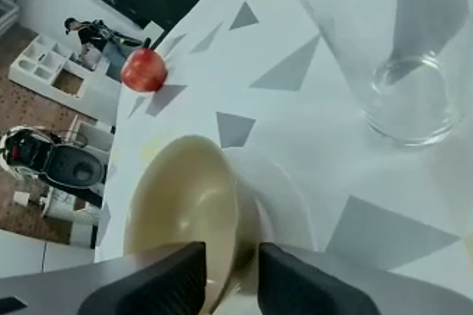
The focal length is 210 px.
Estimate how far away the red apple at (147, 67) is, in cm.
36.0
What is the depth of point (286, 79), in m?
0.169
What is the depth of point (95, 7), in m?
2.817
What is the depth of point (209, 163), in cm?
14.4
